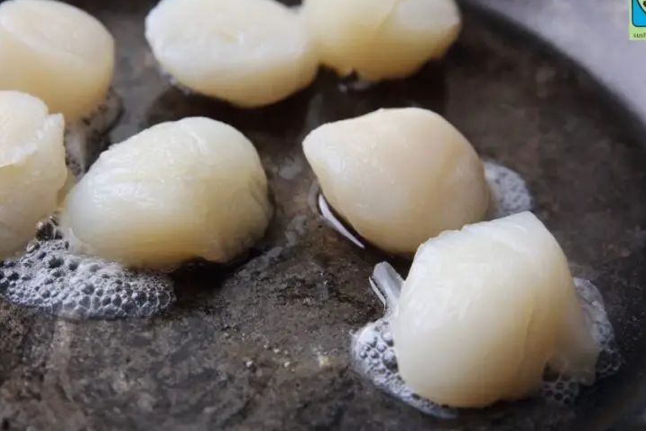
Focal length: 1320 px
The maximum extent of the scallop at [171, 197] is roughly 4.1 cm.
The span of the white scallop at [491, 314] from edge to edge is 3.4 cm.
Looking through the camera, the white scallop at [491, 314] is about 23.2 cm away.
